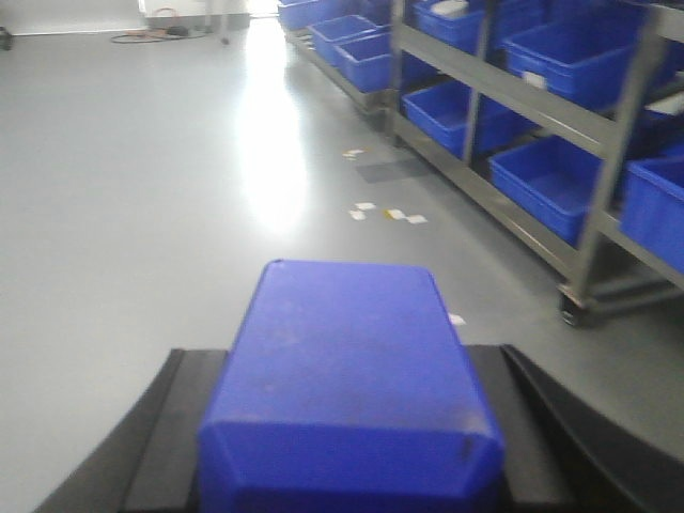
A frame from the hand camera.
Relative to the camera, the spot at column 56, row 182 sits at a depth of 91 inches.
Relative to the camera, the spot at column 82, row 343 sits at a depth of 59 inches.
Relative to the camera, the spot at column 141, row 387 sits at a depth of 53 inches.
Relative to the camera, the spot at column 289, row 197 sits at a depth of 87 inches.
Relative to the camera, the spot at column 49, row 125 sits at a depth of 112 inches.
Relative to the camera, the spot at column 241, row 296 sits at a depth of 65 inches.
